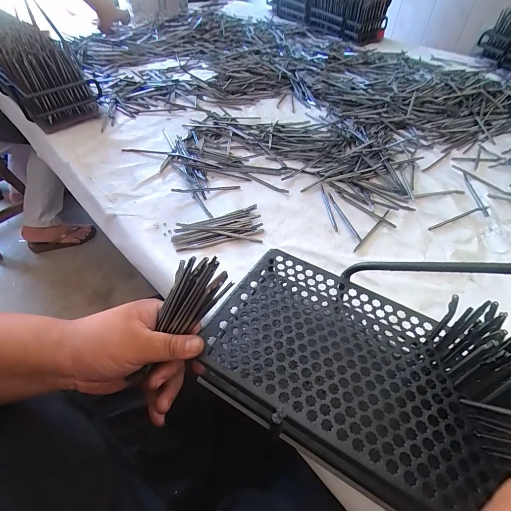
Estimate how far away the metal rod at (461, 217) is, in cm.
49.1
